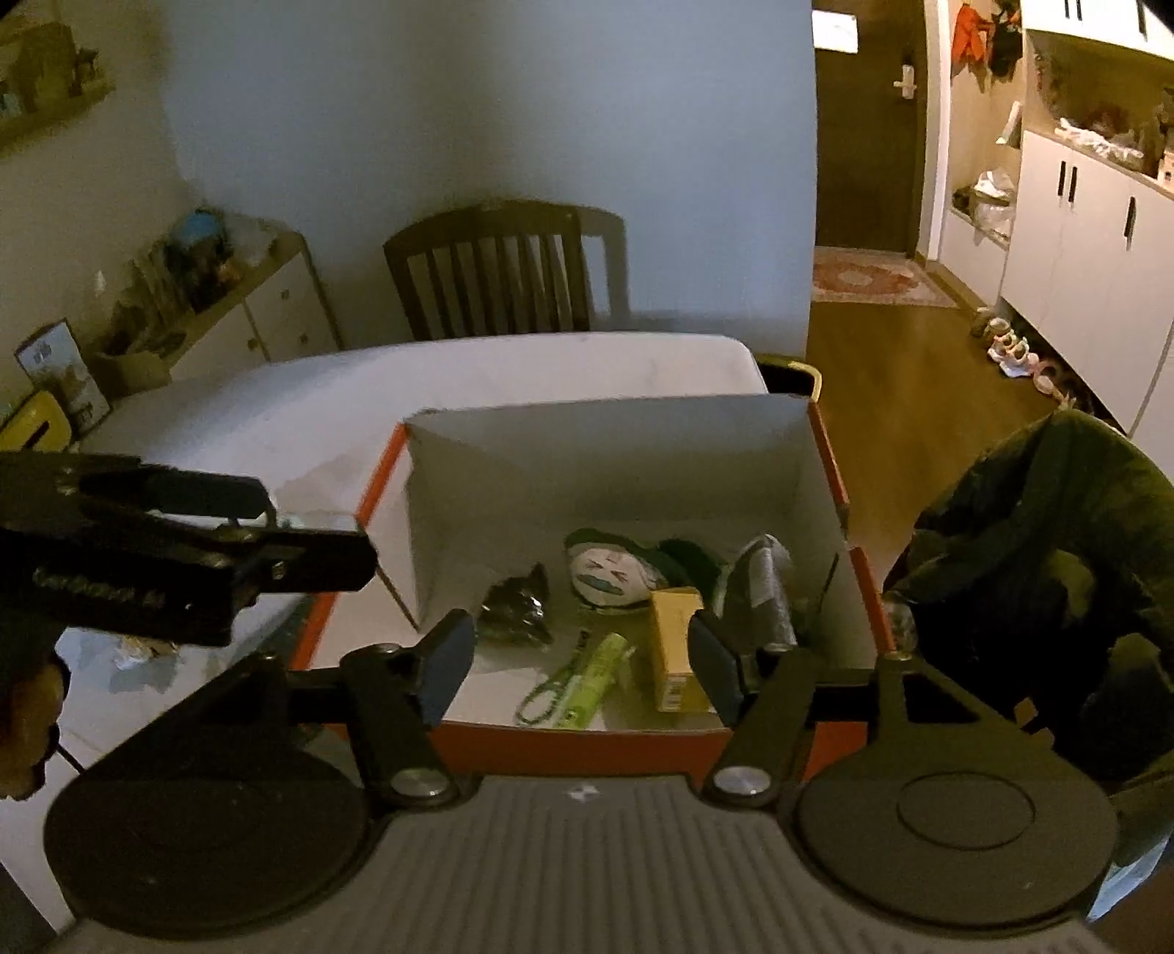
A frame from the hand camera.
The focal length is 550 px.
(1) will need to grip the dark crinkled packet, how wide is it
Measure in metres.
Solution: roughly 0.044 metres
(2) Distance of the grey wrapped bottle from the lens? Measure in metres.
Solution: roughly 0.275 metres
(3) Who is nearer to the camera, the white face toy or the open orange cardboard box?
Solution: the open orange cardboard box
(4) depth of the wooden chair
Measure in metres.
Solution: roughly 1.147 metres
